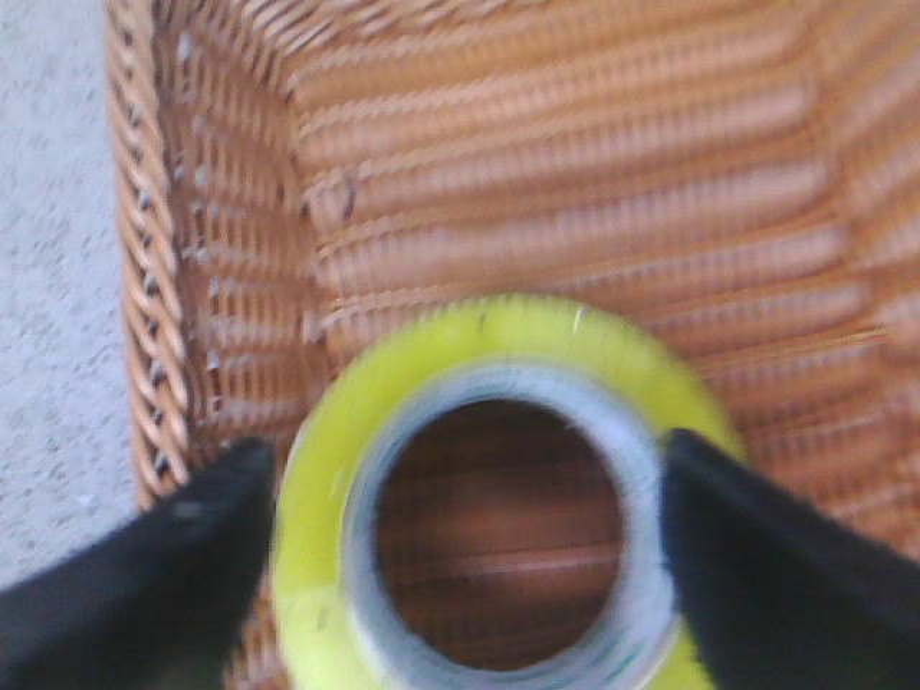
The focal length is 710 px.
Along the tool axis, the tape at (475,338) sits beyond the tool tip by 7.0cm.
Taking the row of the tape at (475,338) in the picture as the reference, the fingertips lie below it.
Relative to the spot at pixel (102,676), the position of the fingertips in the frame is higher.
